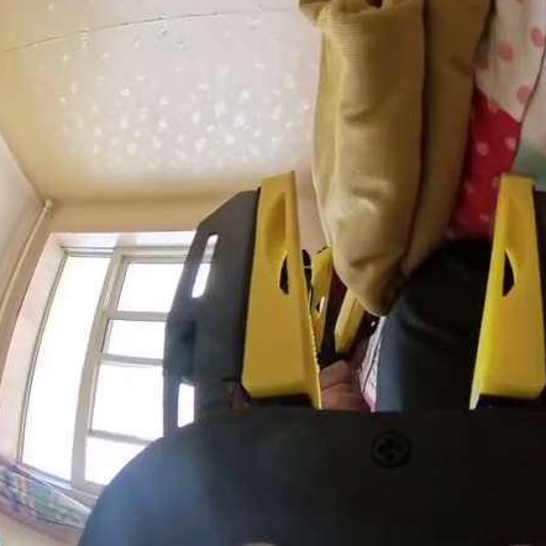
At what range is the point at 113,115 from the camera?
85.60 inches

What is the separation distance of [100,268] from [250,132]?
1.77 metres

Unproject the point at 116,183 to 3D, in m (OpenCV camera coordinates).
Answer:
(-1.288, -0.633, 2.675)

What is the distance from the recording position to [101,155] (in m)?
2.46

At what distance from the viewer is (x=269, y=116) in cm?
210.0

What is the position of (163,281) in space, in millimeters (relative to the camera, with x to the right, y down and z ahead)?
(-867, 87, 2786)

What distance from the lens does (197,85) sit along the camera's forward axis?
6.419 ft

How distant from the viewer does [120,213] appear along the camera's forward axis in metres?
2.86

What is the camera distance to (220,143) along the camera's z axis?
2.31m

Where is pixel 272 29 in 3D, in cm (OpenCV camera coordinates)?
(-8.6, -131.1, 161.2)

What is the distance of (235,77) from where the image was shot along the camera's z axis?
1.88 m

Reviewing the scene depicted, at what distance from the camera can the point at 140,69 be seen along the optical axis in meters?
1.89

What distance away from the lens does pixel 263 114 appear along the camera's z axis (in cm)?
209.0
